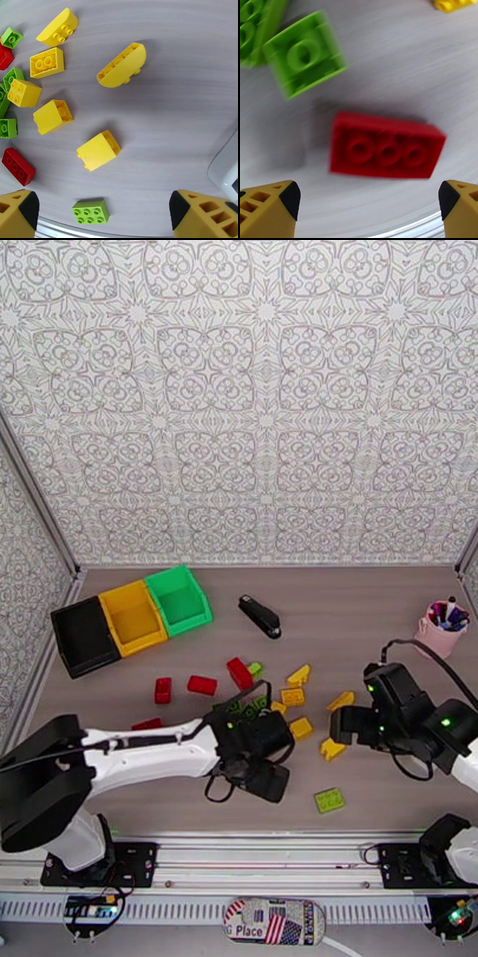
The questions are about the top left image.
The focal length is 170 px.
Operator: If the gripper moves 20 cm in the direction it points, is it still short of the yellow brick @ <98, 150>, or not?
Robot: No
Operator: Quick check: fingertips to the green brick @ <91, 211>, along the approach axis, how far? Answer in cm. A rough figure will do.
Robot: 7 cm
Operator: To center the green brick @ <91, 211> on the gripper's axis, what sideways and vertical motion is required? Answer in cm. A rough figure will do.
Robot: 2 cm to the left and 12 cm down
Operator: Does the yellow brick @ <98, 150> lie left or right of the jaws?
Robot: Left
